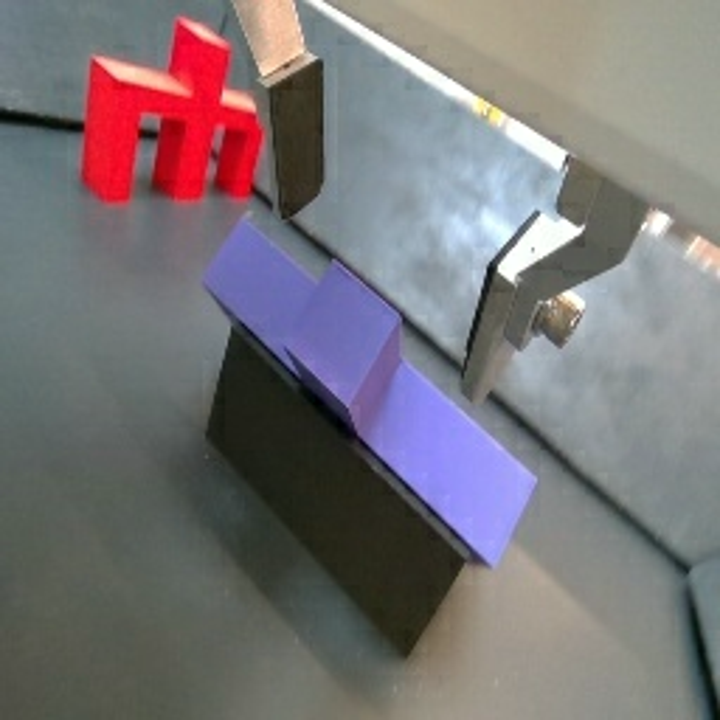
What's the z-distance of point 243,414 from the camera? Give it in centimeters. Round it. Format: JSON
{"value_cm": 20}
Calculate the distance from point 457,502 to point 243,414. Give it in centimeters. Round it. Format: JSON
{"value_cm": 10}
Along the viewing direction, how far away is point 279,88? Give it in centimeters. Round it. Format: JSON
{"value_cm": 13}
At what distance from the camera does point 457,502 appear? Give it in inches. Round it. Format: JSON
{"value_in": 7}
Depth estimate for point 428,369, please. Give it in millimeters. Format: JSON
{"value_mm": 372}
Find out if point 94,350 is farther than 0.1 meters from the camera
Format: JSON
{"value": true}
